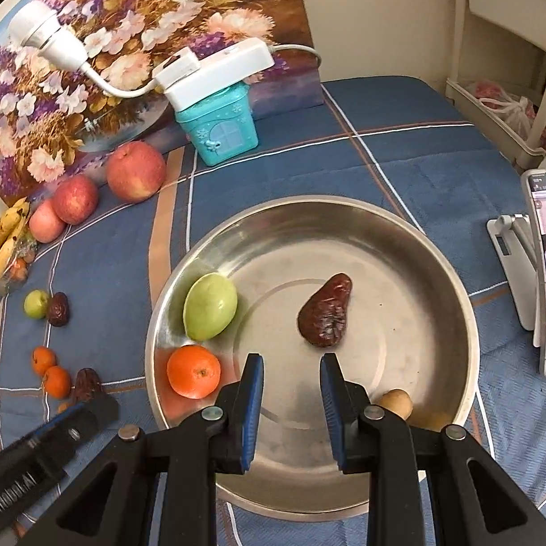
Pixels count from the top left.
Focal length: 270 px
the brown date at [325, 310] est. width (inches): 1.2
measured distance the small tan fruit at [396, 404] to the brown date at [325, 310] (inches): 2.9
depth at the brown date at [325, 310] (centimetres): 17.2
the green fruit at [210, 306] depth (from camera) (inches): 7.3
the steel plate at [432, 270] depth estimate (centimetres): 17.1
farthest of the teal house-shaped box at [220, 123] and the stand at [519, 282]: teal house-shaped box
